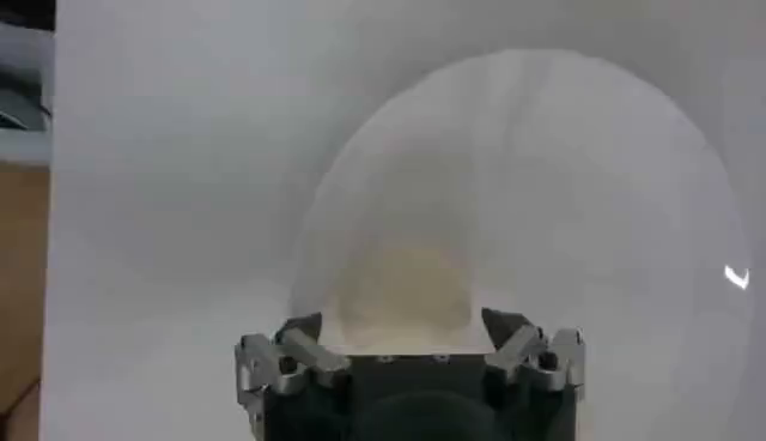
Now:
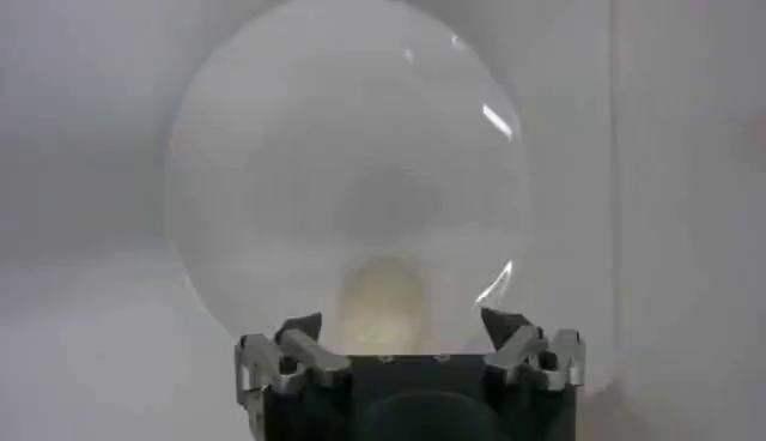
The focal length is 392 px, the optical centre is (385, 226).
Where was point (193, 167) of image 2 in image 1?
[324, 255]
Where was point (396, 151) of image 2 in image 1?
[571, 250]
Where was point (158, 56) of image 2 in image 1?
[300, 114]
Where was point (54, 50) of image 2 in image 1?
[191, 105]
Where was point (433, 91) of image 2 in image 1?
[632, 176]
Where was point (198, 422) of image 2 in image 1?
out of view
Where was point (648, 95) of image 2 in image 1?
out of view
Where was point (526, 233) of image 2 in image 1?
[732, 373]
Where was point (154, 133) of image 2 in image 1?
[284, 207]
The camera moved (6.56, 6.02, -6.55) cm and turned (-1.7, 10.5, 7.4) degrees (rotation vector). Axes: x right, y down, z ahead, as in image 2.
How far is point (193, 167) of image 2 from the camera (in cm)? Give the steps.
Same point in image 1: (324, 255)
Lens distortion: small
Corrected for the turn = (324, 255) rotated by (1.7, -10.5, -7.4) degrees = (252, 257)
Shift in y = 257 - 167 = 90 px
Pixels from centre = 257 - 226 = 31 px
Depth = (focal length · move down - pixels from centre · move ahead) / shift = (392 · 6.02 - 31 · (-6.55)) / 90 = (2359.84 - (-203.05)) / 90 = 2562.89 / 90 = 28.5 cm
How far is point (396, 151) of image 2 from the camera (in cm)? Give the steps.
Same point in image 1: (571, 250)
Lens distortion: small
Corrected for the turn = (571, 250) rotated by (1.7, -10.5, -7.4) degrees = (490, 219)
Shift in x = 490 - 396 = 94 px
Pixels from centre = 490 - 385 = 105 px
Depth = (focal length · move right - pixels from centre · move ahead) / shift = (392 · 6.56 - 105 · (-6.55)) / 94 = (2571.52 - (-687.75)) / 94 = 3259.27 / 94 = 34.7 cm
